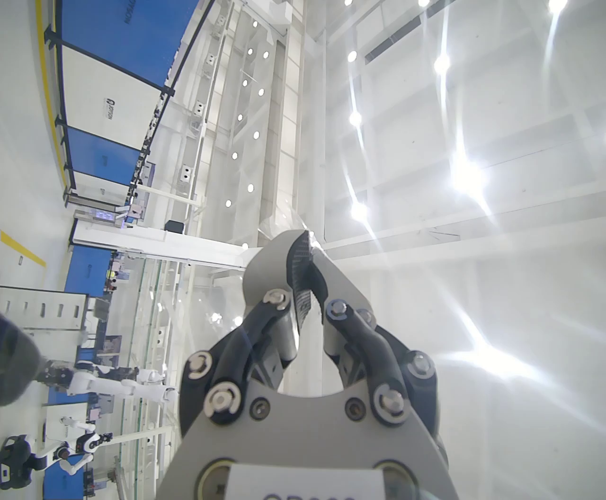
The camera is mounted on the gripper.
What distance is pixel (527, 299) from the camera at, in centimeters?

Estimated at 439.1 cm.

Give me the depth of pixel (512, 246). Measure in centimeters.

The depth is 462.6 cm.

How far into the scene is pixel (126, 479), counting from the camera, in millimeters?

The depth is 7242 mm.

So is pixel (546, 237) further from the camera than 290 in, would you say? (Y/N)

N

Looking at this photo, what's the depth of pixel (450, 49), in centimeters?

It's about 540.5 cm away.

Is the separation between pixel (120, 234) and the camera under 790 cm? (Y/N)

Y

